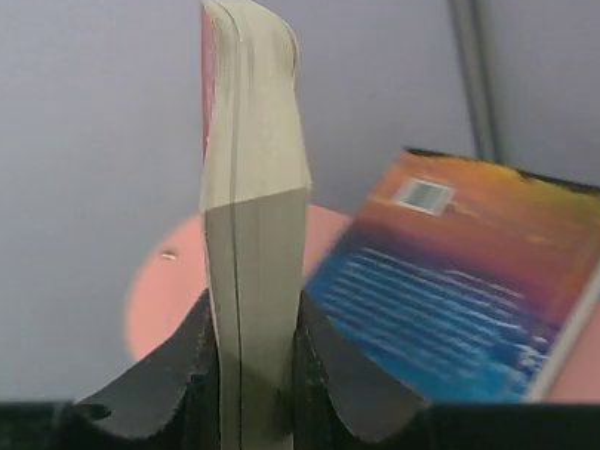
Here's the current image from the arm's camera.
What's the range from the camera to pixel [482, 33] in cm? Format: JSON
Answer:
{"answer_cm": 58.5}
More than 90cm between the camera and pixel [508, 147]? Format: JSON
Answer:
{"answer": false}
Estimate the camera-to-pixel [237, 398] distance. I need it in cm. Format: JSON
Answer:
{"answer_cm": 11.3}
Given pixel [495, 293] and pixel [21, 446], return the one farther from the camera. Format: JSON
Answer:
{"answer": "pixel [495, 293]"}
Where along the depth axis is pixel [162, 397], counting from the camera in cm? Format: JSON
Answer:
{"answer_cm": 7.8}
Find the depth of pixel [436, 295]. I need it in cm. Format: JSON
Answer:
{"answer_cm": 31.2}
